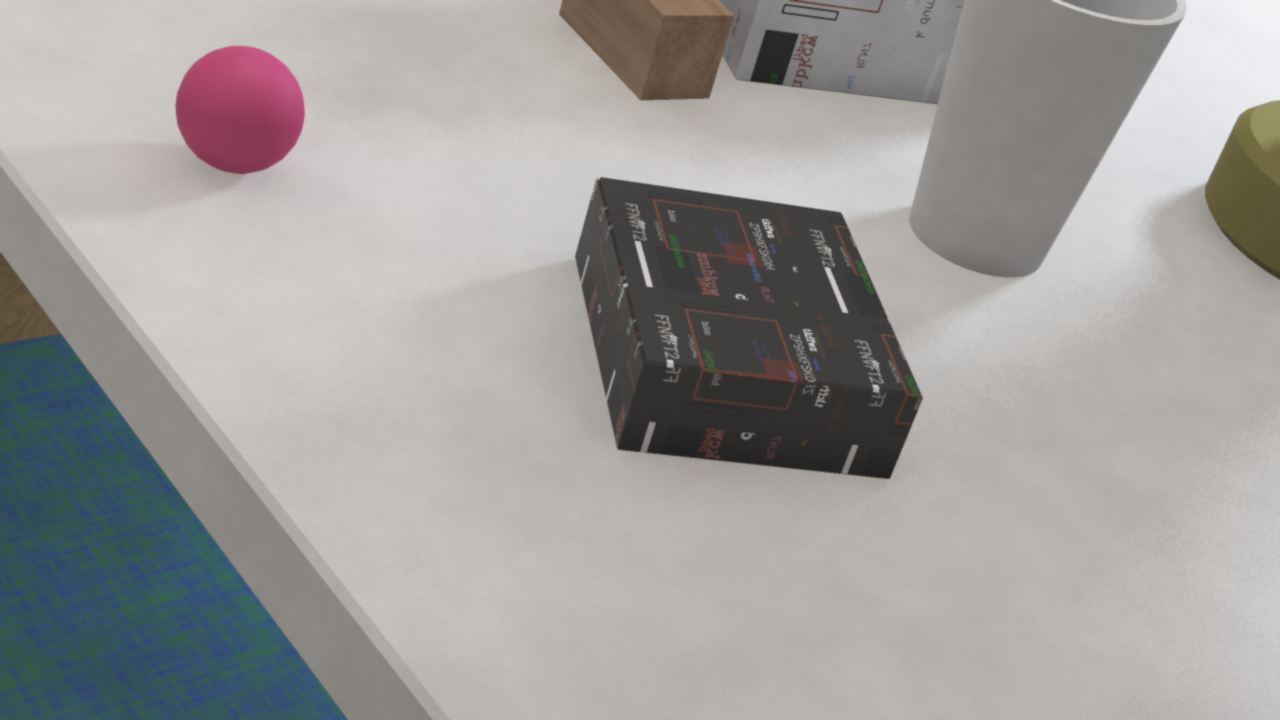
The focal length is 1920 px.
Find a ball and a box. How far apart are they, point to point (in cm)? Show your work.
Ball: pixel (240, 109), depth ≈ 53.3 cm
Box: pixel (741, 332), depth ≈ 49.9 cm
Offset across the image ≈ 15.1 cm
Depth offset = 53.3 − 49.9 = 3.4 cm
Distance = √(offset across the image² + depth offset²) = √(15.1² + 3.4²) = 15.5 cm
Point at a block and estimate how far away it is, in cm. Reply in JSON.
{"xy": [655, 42], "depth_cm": 65.1}
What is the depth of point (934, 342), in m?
0.578
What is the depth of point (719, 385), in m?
0.484
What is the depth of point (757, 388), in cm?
48.7
